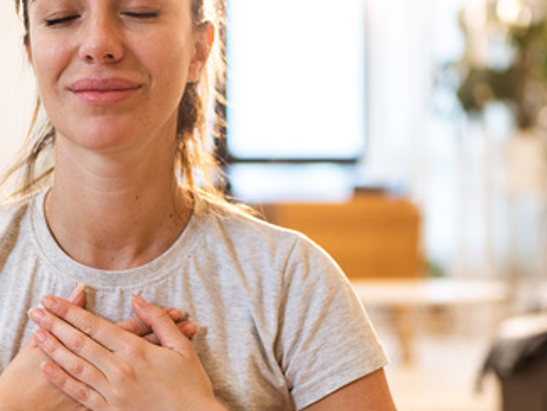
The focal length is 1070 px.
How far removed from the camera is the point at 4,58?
22.1 ft

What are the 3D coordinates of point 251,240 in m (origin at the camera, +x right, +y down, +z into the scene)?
(-0.02, 0.03, 1.00)

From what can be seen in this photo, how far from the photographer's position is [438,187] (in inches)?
279

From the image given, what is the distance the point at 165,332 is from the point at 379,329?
6.06 meters

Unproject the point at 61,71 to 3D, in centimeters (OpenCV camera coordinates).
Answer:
(-18, -12, 93)

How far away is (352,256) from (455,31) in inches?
85.9

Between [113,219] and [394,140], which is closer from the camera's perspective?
[113,219]

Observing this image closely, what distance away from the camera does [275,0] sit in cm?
699

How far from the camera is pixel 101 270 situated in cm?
96

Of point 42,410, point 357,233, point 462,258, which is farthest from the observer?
point 462,258

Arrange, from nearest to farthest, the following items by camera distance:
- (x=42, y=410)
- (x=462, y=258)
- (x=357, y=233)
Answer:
1. (x=42, y=410)
2. (x=357, y=233)
3. (x=462, y=258)

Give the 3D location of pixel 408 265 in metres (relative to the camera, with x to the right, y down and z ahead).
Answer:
(0.71, 0.32, 5.66)

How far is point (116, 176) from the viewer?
97cm

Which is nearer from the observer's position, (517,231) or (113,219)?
(113,219)

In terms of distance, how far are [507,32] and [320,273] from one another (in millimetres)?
5686

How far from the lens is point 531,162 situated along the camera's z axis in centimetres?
640

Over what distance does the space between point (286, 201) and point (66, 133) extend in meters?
5.41

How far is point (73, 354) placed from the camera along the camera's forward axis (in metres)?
0.88

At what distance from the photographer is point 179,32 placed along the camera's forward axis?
0.95 metres

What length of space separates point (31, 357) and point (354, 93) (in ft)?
21.1

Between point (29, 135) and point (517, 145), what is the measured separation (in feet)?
18.2

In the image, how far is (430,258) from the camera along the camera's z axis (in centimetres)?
709
